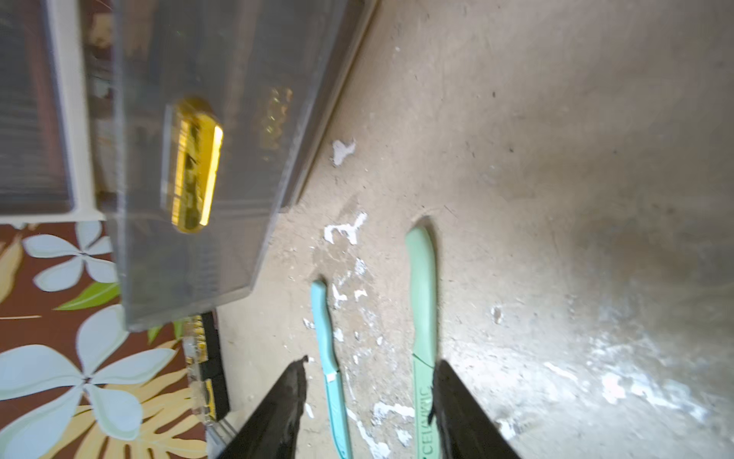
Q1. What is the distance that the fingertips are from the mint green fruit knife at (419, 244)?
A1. The mint green fruit knife at (419, 244) is 9.4 centimeters away.

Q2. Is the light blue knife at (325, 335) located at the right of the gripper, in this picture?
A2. No.

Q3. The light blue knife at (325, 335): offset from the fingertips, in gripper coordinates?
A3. The hand-frame displacement from the fingertips to the light blue knife at (325, 335) is 4.1 centimeters left, 11.4 centimeters down and 12.1 centimeters forward.

